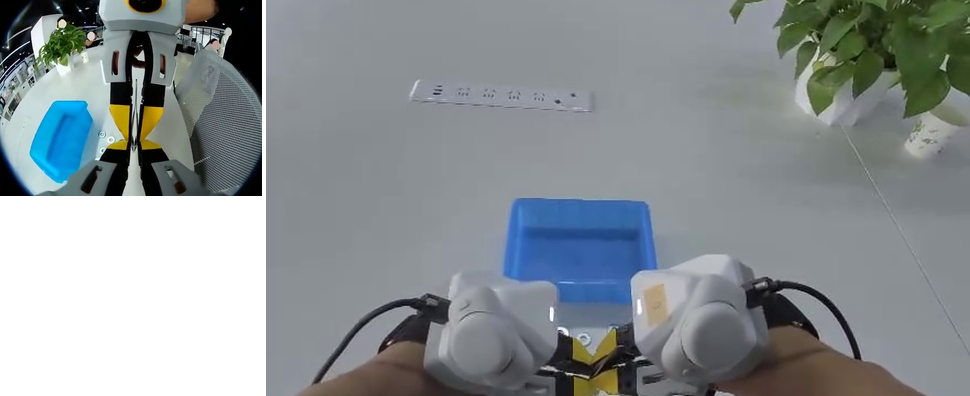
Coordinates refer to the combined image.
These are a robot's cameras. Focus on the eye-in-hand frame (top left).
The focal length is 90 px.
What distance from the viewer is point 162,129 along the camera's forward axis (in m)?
0.165

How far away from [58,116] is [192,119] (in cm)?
35.2

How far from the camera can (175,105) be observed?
21.1 cm

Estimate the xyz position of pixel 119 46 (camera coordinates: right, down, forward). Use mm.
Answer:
(-12, -54, 82)

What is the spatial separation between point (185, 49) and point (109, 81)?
5.104m

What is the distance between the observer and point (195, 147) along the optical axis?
141mm

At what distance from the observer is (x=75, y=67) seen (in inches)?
20.97

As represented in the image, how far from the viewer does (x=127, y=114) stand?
90 mm

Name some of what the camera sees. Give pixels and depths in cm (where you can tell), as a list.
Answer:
- washers [102,134]: 16.5 cm
- thin tweezers [134,112]

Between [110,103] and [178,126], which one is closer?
[110,103]

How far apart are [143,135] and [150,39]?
10.6 centimetres

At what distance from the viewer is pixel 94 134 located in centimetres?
16.4

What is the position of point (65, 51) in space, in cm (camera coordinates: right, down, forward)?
(-37.7, -26.8, 36.1)

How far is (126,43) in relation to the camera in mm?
81

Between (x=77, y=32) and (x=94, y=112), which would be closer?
(x=94, y=112)

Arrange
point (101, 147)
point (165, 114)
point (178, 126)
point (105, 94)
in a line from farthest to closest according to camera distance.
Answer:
point (105, 94), point (165, 114), point (178, 126), point (101, 147)

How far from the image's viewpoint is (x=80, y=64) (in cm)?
56.3

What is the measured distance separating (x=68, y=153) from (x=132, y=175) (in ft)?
0.352
